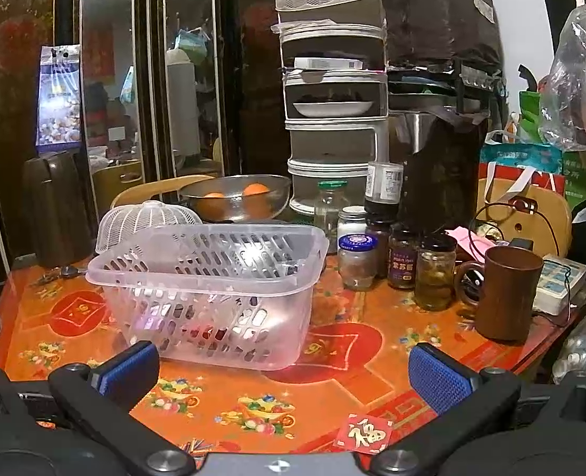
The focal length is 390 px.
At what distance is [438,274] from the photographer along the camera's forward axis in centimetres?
55.4

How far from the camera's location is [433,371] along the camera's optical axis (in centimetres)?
10.9

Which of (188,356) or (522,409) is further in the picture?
(188,356)

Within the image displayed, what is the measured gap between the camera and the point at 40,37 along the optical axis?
100.8cm

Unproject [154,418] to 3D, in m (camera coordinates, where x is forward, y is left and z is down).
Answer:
(0.374, 0.149, 0.194)

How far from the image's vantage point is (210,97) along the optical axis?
143.6 cm

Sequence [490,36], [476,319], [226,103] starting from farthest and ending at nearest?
[226,103] > [490,36] > [476,319]

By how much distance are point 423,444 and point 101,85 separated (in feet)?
4.737

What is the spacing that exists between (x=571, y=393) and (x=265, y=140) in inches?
63.14

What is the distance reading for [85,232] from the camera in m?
0.856

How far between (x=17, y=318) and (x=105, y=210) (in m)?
0.818

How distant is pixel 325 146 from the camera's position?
2.709 feet

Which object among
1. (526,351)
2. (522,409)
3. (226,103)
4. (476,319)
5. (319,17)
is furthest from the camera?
(226,103)

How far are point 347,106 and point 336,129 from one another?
0.058 metres

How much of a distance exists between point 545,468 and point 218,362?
1.466ft

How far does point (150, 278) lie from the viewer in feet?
1.341

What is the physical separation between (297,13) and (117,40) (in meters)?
0.807

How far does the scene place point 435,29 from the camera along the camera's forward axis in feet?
3.421

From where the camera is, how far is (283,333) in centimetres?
42.5

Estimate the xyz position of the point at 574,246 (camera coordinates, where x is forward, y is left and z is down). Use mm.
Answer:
(792, -696, 14)

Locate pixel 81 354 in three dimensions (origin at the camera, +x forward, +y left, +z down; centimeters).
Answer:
(48.3, 30.0, 16.3)

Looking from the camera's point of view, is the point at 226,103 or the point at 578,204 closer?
the point at 578,204
